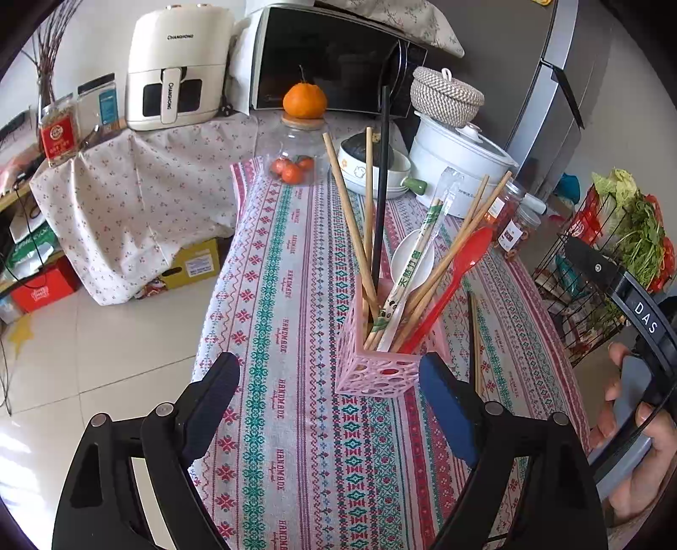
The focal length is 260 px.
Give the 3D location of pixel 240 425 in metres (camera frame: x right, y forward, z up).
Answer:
(-0.083, 0.206, -0.130)

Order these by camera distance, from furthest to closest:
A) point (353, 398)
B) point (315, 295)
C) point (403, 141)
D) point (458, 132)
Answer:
point (403, 141) → point (458, 132) → point (315, 295) → point (353, 398)

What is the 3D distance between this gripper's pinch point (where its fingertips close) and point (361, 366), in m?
0.076

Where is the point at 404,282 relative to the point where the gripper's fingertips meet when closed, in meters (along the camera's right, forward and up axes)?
(0.059, 0.071, 0.037)

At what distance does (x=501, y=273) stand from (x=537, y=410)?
0.280m

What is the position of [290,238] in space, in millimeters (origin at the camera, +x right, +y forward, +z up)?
(-59, 373, 69)

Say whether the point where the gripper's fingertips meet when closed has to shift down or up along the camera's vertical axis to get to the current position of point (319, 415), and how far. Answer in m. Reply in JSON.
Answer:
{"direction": "down", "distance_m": 0.090}

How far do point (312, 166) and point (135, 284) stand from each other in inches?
19.30

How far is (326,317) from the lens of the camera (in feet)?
0.998

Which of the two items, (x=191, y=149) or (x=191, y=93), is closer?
(x=191, y=93)

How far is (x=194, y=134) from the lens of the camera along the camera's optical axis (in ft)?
1.433

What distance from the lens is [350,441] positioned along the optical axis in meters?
0.214

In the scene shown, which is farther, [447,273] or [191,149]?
[191,149]

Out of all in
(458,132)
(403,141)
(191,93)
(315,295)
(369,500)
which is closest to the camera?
(369,500)

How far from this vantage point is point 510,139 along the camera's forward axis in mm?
530

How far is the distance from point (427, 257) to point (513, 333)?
0.282 meters

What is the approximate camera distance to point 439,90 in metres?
0.380

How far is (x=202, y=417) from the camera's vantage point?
0.070 m

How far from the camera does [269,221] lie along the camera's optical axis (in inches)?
15.30

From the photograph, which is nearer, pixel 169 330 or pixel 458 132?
pixel 458 132

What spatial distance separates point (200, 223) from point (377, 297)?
1.824ft

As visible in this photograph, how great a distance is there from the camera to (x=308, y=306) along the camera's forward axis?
12.13 inches

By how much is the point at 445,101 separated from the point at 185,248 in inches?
26.88

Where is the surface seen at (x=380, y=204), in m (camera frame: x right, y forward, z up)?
(0.033, 0.164, 0.053)

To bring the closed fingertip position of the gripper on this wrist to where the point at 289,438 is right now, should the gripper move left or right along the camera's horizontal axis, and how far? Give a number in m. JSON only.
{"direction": "left", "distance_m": 0.038}

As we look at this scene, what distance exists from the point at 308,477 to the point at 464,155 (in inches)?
21.44

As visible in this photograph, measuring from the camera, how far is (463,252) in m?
0.180
